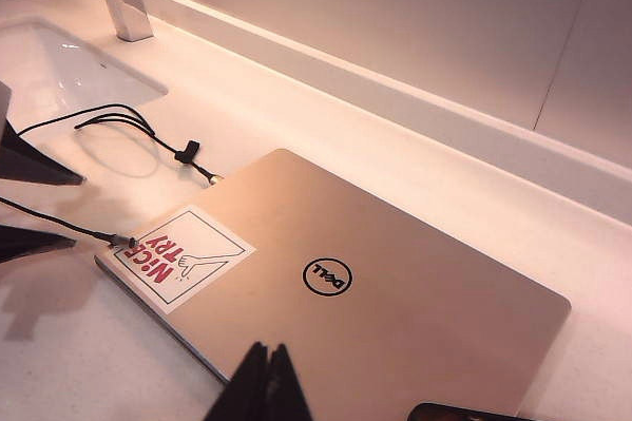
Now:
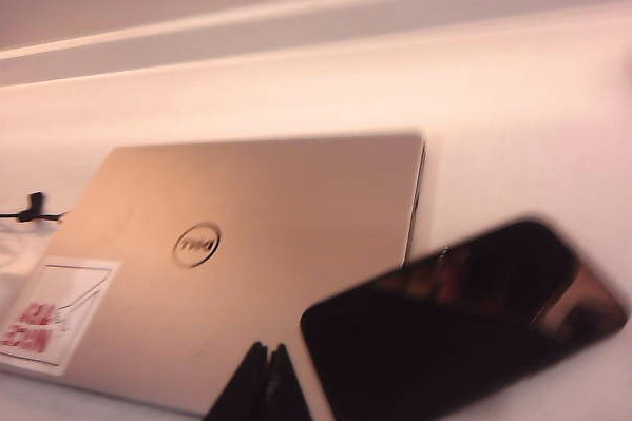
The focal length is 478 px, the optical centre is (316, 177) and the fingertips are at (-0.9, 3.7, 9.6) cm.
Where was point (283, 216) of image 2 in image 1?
[414, 300]
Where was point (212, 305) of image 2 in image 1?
[324, 338]
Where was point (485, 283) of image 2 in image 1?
out of view
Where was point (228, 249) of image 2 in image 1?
[354, 297]
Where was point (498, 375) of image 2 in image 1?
out of view
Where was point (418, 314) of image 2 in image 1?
out of view
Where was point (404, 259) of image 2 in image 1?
[518, 410]
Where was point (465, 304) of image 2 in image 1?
out of view
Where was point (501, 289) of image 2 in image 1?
out of view
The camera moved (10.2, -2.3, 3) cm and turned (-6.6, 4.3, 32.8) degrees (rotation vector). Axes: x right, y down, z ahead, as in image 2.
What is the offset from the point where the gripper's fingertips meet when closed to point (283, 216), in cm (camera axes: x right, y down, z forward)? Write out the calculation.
Match in image 1: (414, 300)
Lens distortion: small
Without the rotation = (414, 300) rotated by (6.6, -4.3, -32.8) degrees = (412, 184)
Disparity in x = 412 − 283 = 129 px
Pixels from centre = 412 − 316 = 96 px
Depth = (focal length × move right − pixels from centre × move ahead) ÷ disparity = (478 × 10.2 − 96 × 3) ÷ 129 = (4875.6 − 288) ÷ 129 = 4587.6 ÷ 129 = 35.6 cm
Right of the camera = (x − centre x) × depth ÷ focal length = (283 − 316) × 35.6 ÷ 478 = -2.5 cm
Down from the camera = (y − centre y) × depth ÷ focal length = (216 − 177) × 35.6 ÷ 478 = 2.9 cm
From the fingertips = (right, down, depth) − fingertips = (-2.5, 2.9, 35.6) − (-0.9, 3.7, 9.6) = (-1.6, -0.8, 26.0) cm
Would the fingertips close on that exact spot? no
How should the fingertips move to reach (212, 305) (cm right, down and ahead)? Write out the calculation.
Match in image 1: (324, 338)
Lens distortion: small
Without the rotation = (324, 338) rotated by (6.6, -4.3, -32.8) degrees = (358, 262)
Disparity in x = 358 − 212 = 146 px
Pixels from centre = 358 − 316 = 42 px
Depth = (focal length × move right − pixels from centre × move ahead) ÷ disparity = (478 × 10.2 − 42 × 3) ÷ 146 = (4875.6 − 126) ÷ 146 = 4749.6 ÷ 146 = 32.5 cm
Right of the camera = (x − centre x) × depth ÷ focal length = (212 − 316) × 32.5 ÷ 478 = -7.1 cm
Down from the camera = (y − centre y) × depth ÷ focal length = (305 − 177) × 32.5 ÷ 478 = 8.7 cm
From the fingertips = (right, down, depth) − fingertips = (-7.1, 8.7, 32.5) − (-0.9, 3.7, 9.6) = (-6.2, 5.0, 22.9) cm
Would the fingertips close on that exact spot? no
